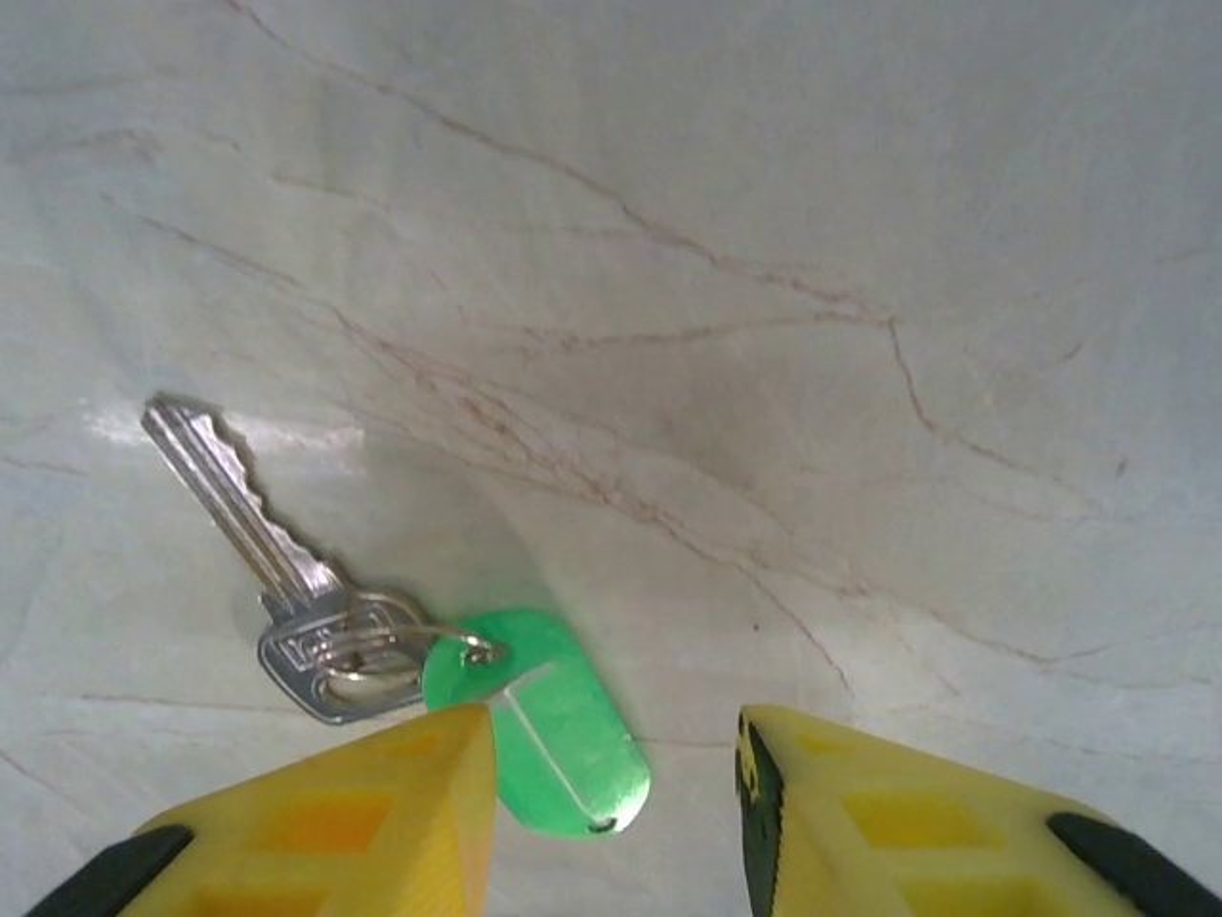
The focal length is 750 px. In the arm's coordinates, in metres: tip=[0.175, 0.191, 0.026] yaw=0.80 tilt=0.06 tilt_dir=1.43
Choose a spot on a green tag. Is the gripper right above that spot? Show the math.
Green tag: pixel (545, 717)
Going straight down, the gripper lands at: (607, 658)
Gap right in the image ≈ -0.009 m
Gap up in the image ≈ -0.006 m
Image right, in the arm's axes = (cos(yaw), sin(yaw)) = (cos(0.80), sin(0.80)) = (0.697, 0.717)
Image up, in the arm's axes = (-sin(yaw), cos(yaw)) = (-0.717, 0.697)
Move = gap right · image right + gap up · image up = -0.009 · (0.697, 0.717) + (-0.006) · (-0.717, 0.697) = (-0.002, -0.011) m
New position = tip + move = (0.175, 0.191) + (-0.002, -0.011) = (0.173, 0.180) m
Distance to move = √((-0.002)² + (-0.011)²) = 0.011 m
Lined up (within 0.02 m)? 0.011 < 0.02, so yes
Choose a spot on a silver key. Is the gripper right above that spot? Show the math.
Silver key: pixel (268, 554)
Going straight down, the gripper lands at: (607, 658)
Gap right in the image ≈ -0.044 m
Gap up in the image ≈ 0.020 m
Image right, in the arm's axes = (cos(yaw), sin(yaw)) = (cos(0.80), sin(0.80)) = (0.697, 0.717)
Image up, in the arm's axes = (-sin(yaw), cos(yaw)) = (-0.717, 0.697)
Move = gap right · image right + gap up · image up = -0.044 · (0.697, 0.717) + 0.020 · (-0.717, 0.697) = (-0.045, -0.018) m
New position = tip + move = (0.175, 0.191) + (-0.045, -0.018) = (0.130, 0.173) m
Distance to move = √((-0.045)² + (-0.018)²) = 0.048 m
Lined up (within 0.02 m)? 0.048 ≥ 0.02, so no
